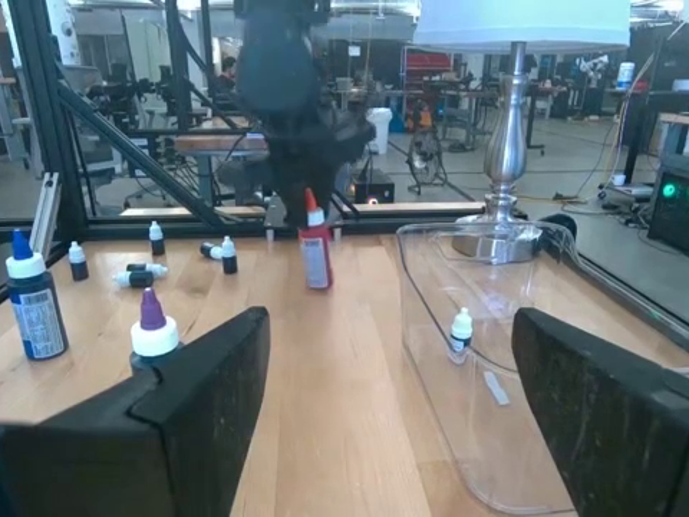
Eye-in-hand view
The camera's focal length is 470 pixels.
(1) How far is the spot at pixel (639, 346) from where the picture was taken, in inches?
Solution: Maybe 17.1 in.
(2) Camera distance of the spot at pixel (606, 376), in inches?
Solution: Around 2.9 in.
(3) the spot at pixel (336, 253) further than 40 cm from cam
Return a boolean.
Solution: true
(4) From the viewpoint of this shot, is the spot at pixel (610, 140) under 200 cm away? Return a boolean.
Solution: false
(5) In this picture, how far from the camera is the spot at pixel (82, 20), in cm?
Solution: Estimated at 322.0 cm.
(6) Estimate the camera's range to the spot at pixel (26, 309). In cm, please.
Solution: Depth: 39.7 cm.
